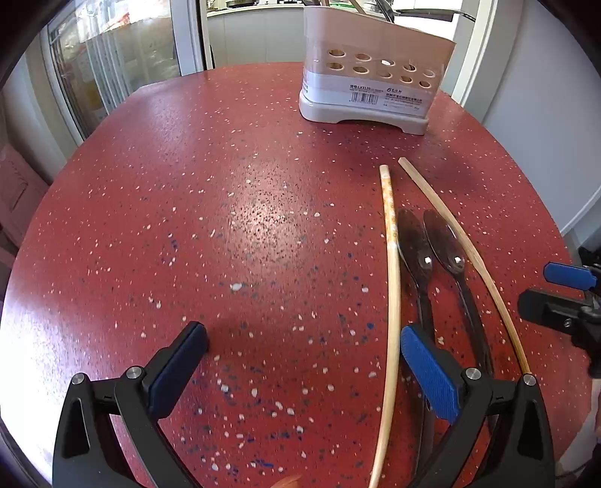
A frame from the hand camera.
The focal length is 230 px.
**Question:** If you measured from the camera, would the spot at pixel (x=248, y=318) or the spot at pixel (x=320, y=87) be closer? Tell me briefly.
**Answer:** The spot at pixel (x=248, y=318), by the look of it.

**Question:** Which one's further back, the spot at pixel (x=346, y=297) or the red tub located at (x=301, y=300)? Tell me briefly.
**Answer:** I'd need a view that shows the red tub, and this one doesn't.

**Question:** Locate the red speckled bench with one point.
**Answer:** (x=225, y=210)

